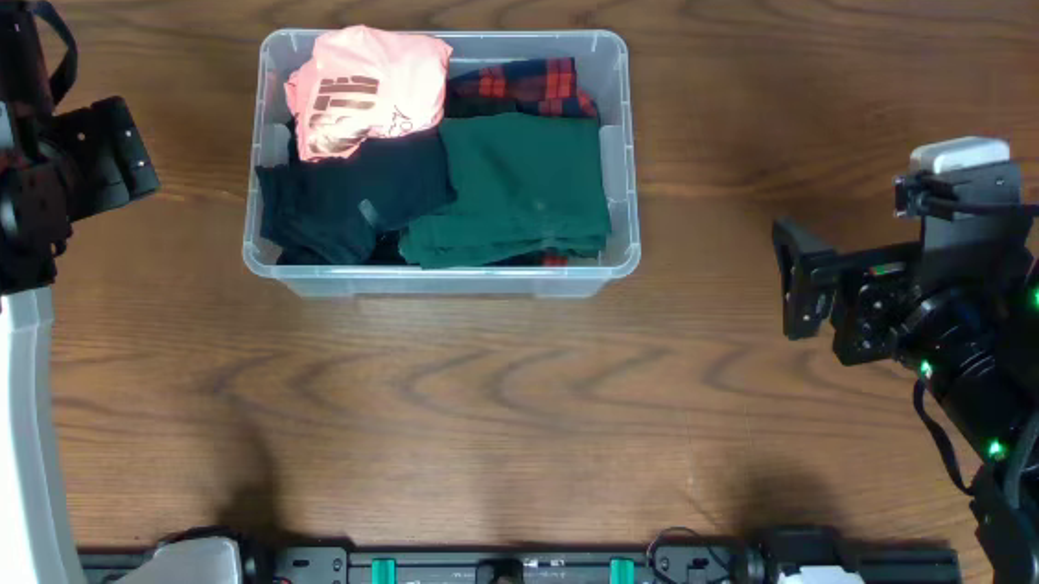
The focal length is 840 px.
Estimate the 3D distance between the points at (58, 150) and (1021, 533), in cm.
51.1
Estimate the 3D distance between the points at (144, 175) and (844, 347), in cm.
45.5
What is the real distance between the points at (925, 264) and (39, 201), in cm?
46.2
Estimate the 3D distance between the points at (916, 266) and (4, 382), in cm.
46.6
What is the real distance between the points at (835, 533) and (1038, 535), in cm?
38.3
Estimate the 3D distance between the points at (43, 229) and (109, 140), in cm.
16.2
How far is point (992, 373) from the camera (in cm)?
41.3
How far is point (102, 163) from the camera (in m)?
0.536
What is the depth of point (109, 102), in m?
0.555
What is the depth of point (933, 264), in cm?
46.8
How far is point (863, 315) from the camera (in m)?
0.479
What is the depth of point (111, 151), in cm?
53.7
